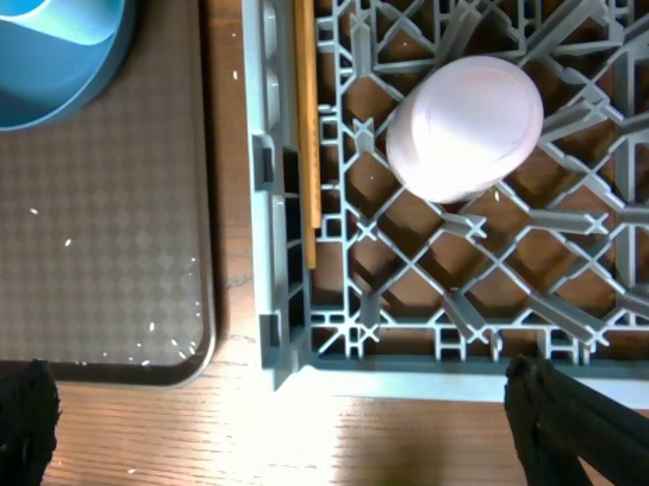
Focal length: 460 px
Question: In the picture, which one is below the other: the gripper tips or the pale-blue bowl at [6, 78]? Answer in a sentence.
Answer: In the picture, the gripper tips are below the pale-blue bowl at [6, 78].

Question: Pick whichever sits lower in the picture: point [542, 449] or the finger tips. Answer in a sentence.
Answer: In the picture, point [542, 449] appears lower than the finger tips.

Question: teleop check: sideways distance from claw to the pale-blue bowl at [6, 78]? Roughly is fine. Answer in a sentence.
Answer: The lateral move that lines the hand up with the pale-blue bowl at [6, 78] is 22 cm to the left.

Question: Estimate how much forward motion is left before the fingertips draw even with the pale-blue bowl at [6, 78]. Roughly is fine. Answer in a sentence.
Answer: The fingertips would come level with the pale-blue bowl at [6, 78] after a forward move of 32 cm.

